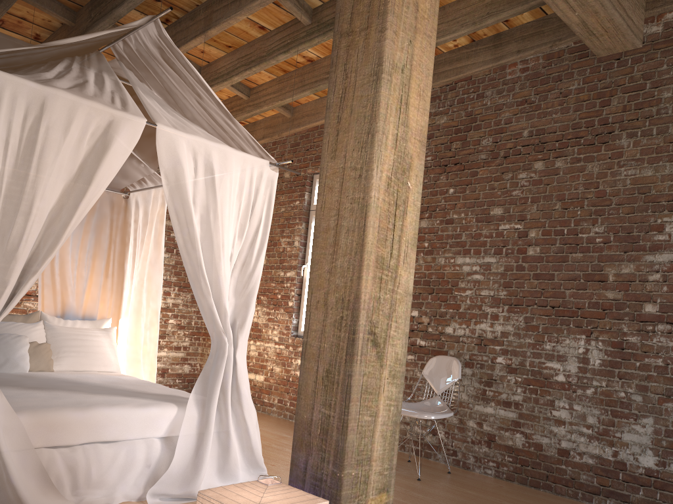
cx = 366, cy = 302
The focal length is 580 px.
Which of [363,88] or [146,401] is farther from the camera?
[146,401]

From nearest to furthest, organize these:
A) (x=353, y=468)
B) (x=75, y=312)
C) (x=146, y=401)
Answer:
(x=353, y=468) < (x=146, y=401) < (x=75, y=312)

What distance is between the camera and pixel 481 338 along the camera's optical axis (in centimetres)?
467

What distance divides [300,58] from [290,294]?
2400 millimetres

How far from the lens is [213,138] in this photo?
11.7 feet

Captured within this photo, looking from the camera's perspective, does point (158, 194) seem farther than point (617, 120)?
Yes

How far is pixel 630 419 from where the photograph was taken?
3849mm

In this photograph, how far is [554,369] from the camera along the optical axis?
4.23 metres

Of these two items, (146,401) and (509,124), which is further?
(509,124)

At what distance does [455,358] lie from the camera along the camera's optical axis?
467cm

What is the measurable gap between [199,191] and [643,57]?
3.14 m

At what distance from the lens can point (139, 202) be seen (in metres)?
5.24

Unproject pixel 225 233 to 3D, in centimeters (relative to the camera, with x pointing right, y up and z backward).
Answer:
(-86, 42, -353)

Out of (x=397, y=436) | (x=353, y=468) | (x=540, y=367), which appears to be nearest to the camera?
(x=353, y=468)

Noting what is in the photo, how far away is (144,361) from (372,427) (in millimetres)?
3439

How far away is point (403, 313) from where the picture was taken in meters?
2.17

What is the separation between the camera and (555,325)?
4.26m

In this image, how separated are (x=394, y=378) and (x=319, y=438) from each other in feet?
1.14

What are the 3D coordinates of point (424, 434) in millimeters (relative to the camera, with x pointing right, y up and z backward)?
(470, -1034, -4532)

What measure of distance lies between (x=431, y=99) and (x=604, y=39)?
1719 millimetres

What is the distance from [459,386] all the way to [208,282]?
2.14 metres

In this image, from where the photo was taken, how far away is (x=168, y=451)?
3.45m

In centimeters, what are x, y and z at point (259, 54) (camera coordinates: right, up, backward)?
(-92, 214, -500)
